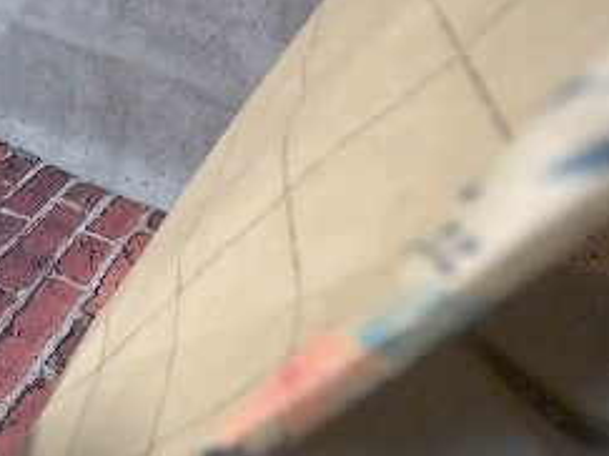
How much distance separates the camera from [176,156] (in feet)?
3.02

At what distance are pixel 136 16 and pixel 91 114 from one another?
18.3cm

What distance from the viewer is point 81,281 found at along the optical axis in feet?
2.33

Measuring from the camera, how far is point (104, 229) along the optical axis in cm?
80.6

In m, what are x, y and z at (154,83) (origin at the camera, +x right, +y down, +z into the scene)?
(-0.244, -0.214, 0.863)

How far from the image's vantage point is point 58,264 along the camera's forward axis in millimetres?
722

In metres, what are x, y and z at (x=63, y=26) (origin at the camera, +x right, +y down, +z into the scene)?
(-0.389, -0.301, 0.834)

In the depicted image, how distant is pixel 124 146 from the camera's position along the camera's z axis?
92.3 centimetres

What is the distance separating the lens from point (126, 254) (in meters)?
0.78

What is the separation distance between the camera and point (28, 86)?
0.89 m

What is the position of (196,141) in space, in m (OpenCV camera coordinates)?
(-0.182, -0.132, 0.902)

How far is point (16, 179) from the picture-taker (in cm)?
83.1

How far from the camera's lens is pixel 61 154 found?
948mm
